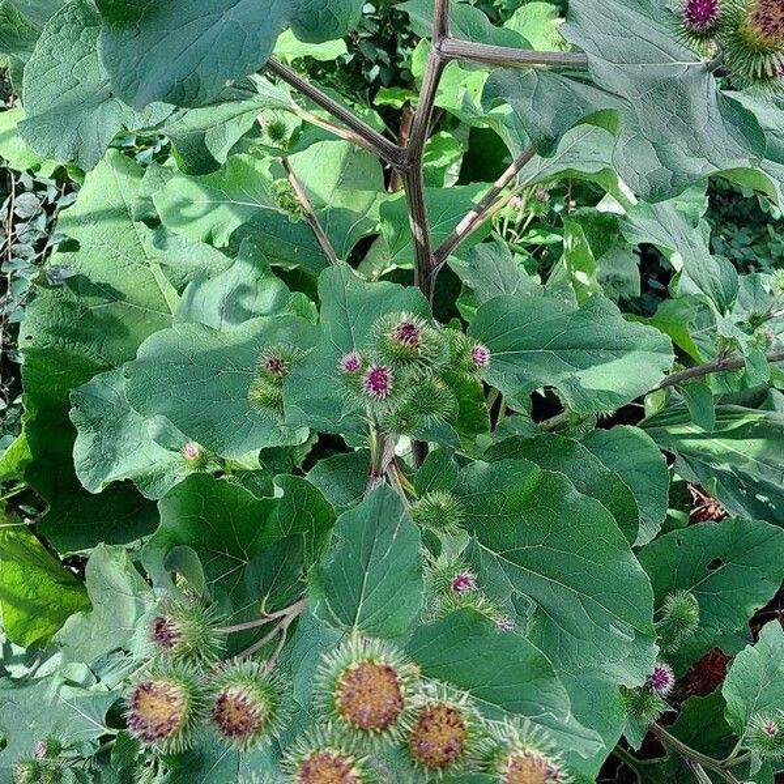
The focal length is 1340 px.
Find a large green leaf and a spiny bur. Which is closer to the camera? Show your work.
Large green leaf: pixel (90, 348), depth ~ 92.9 cm
Spiny bur: pixel (366, 690), depth ~ 49.6 cm
Compare the depths: 49.6 < 92.9
Closer to the camera: spiny bur
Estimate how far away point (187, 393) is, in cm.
69.3
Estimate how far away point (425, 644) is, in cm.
53.4
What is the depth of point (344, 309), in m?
0.687
